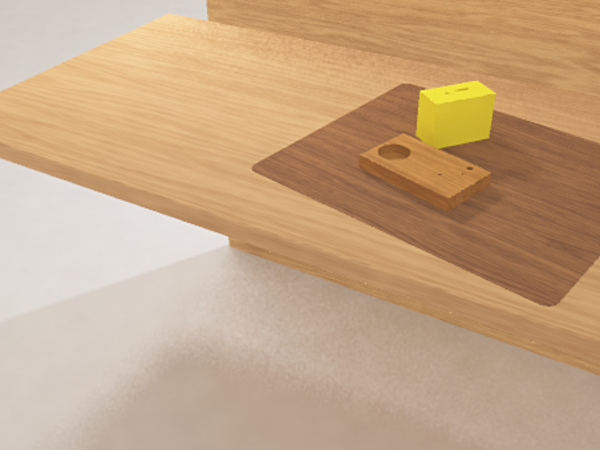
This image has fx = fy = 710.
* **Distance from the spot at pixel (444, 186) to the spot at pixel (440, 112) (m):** 0.136
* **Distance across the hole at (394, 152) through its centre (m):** 0.044
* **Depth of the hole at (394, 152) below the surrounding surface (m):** 0.013
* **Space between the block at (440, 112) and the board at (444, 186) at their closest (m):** 0.020
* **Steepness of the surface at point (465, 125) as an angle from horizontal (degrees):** 90
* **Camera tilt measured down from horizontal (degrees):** 35
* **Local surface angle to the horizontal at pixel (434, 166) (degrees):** 0
